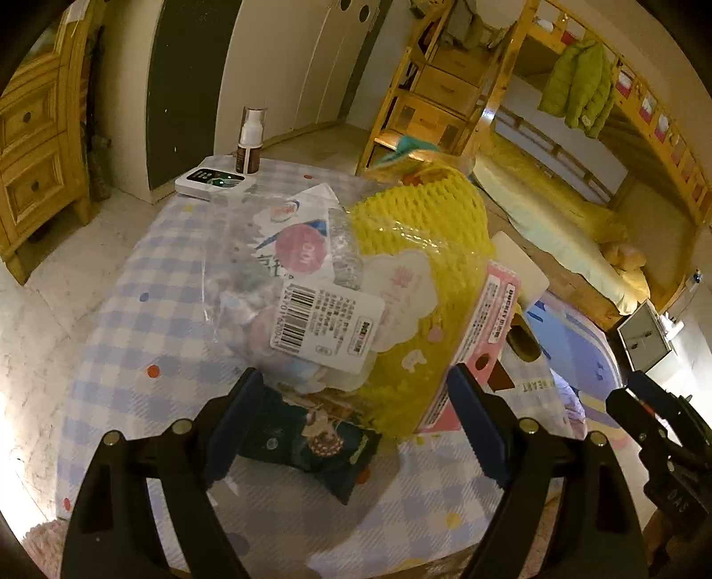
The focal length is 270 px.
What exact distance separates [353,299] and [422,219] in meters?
0.10

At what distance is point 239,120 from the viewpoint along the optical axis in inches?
40.45

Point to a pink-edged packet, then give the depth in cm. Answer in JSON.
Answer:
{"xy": [485, 321], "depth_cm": 11.7}

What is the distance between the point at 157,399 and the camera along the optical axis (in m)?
0.13

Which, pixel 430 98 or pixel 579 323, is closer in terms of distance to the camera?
pixel 579 323

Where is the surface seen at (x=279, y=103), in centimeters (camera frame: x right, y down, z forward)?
(-43.4, -112.9, 122.7)

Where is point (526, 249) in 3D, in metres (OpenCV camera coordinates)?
(0.906, -0.272, 1.227)

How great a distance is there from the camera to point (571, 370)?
94.0 centimetres

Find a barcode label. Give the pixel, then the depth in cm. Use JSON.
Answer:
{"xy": [327, 325], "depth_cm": 10.7}

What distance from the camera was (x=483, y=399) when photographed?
0.271 feet

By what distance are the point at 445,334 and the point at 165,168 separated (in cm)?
115.7

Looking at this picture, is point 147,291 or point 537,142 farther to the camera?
point 537,142

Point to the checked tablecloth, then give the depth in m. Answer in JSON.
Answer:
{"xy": [147, 285], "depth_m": 0.173}

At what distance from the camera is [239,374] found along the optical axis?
15.8 cm

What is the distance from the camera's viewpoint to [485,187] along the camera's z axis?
1111mm

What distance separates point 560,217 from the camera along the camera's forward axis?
1.38m

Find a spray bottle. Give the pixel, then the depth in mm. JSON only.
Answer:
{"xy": [252, 138], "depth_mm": 284}

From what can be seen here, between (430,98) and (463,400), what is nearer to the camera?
(463,400)

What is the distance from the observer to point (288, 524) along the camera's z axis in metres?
0.11

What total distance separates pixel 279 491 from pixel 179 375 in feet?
0.30

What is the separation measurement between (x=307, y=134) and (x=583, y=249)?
2.01m

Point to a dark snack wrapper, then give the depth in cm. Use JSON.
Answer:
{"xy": [307, 441], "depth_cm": 12.9}
